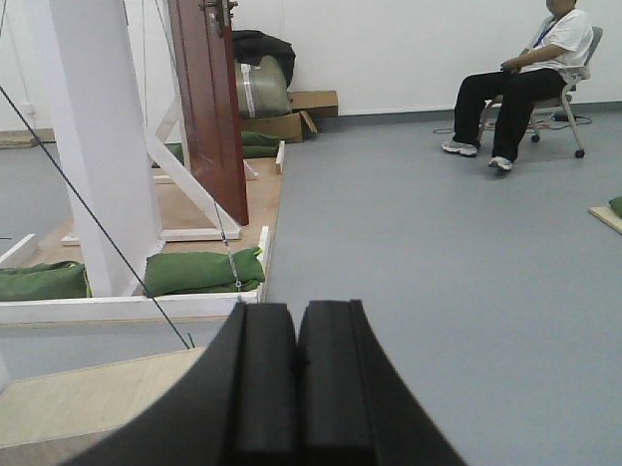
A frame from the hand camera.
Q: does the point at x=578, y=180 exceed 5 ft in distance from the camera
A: yes
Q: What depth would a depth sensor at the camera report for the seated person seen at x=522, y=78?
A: 9.7 ft
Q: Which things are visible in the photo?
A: The photo shows a person on a chair, a brown door in a white frame, green fabric bags, cardboard boxes, wooden platforms, cables and a dark gripper.
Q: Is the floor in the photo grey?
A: Yes, it is grey.
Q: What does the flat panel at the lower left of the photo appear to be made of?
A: The panel appears to be made of light-coloured wood.
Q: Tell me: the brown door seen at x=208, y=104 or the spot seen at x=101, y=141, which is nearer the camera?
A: the spot seen at x=101, y=141
